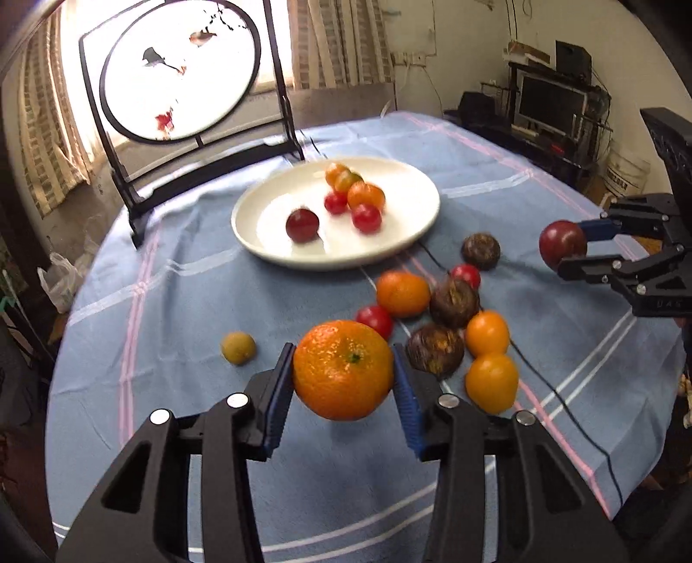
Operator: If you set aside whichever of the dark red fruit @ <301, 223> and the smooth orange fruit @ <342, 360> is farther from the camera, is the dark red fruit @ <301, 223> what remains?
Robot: No
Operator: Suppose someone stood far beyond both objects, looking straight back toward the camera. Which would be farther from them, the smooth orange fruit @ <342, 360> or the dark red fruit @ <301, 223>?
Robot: The smooth orange fruit
